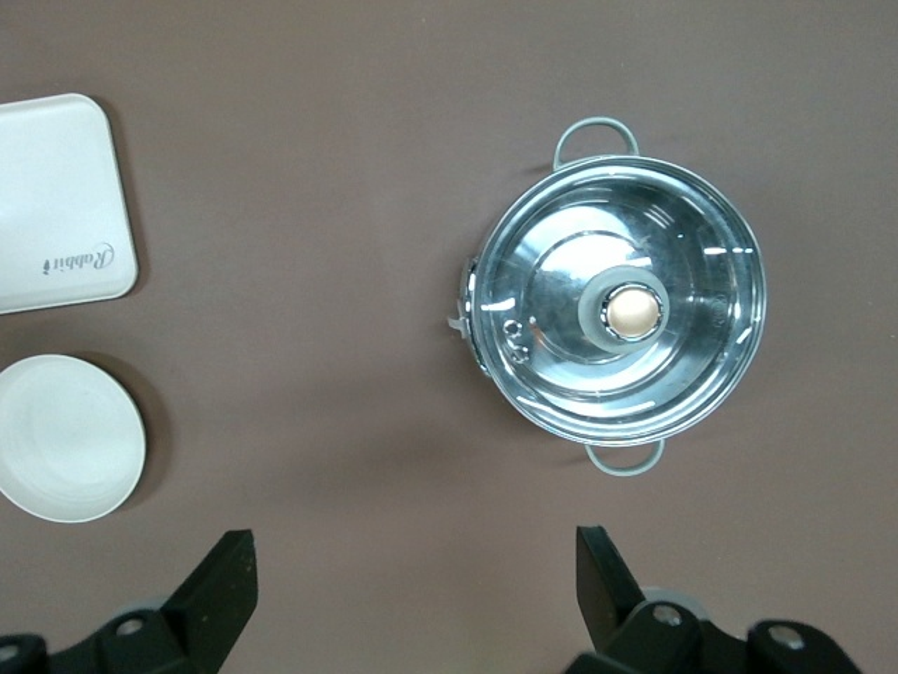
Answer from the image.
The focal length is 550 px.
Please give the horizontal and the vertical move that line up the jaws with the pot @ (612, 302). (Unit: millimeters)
right by 132 / up by 59
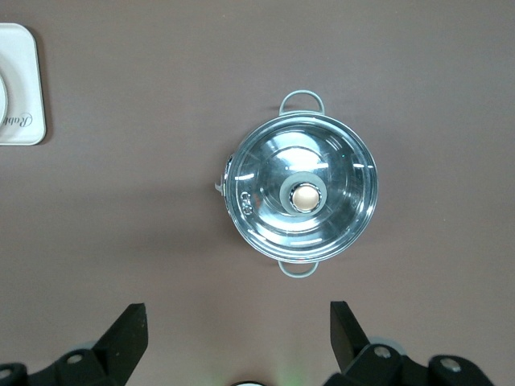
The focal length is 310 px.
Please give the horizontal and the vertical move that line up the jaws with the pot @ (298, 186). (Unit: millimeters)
right by 69 / up by 37
